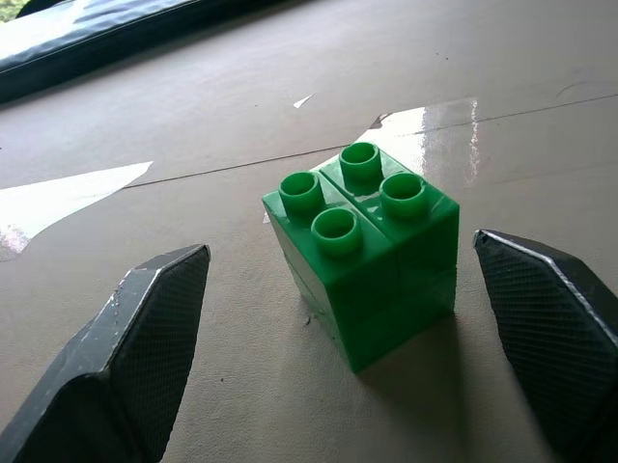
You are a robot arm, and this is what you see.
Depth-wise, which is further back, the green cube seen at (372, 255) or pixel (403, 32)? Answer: The more distant is pixel (403, 32).
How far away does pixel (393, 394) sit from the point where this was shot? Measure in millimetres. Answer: I'd say 92mm.
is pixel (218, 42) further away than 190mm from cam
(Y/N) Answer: Y
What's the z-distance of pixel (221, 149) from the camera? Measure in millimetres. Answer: Pixel (221, 149) sits about 196mm away.
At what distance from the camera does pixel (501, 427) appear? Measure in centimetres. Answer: I'd say 8.2cm.
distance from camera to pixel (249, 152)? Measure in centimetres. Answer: Pixel (249, 152) sits about 18.8cm away.
